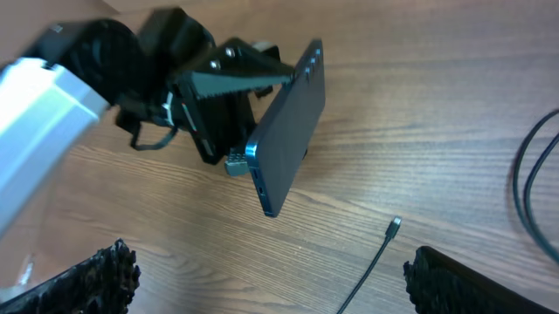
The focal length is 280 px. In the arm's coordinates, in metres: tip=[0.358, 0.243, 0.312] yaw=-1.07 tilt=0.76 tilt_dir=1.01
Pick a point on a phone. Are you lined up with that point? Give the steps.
Phone: at (282, 133)
Spot straight below the gripper: (378, 228)
Offset right in the picture ≈ -0.038 m
Offset up in the picture ≈ 0.073 m
Picture right, in the arm's axes = (cos(yaw), sin(yaw)) = (cos(-1.07), sin(-1.07)) = (0.480, -0.877)
Picture up, in the arm's axes = (-sin(yaw), cos(yaw)) = (0.877, 0.480)
Move = offset right * picture right + offset up * picture up = -0.038 * (0.480, -0.877) + 0.073 * (0.877, 0.480) = (0.046, 0.068) m
New position = tip + move = (0.358, 0.243) + (0.046, 0.068) = (0.404, 0.311) m
Length of the move = sqrt(0.046^2 + 0.068^2) = 0.082 m
Lined up (within 0.02 m)? 0.082 >= 0.02, so no
